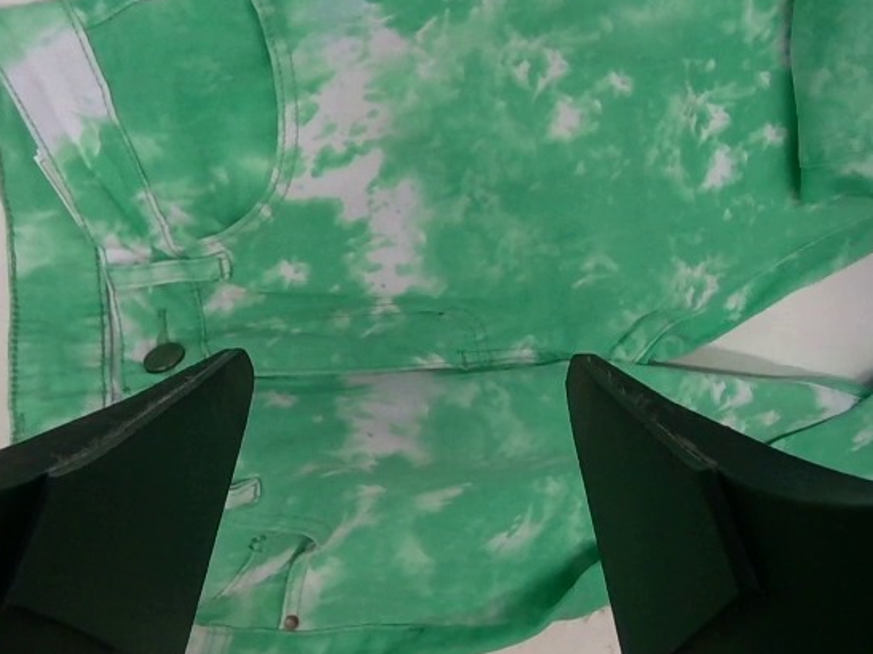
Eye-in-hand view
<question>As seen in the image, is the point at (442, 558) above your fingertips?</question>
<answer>no</answer>
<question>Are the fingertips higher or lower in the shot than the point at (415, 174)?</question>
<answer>lower</answer>
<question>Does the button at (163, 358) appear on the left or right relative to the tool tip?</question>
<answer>left</answer>
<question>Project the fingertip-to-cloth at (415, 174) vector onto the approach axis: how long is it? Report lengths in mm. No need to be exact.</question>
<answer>153mm</answer>
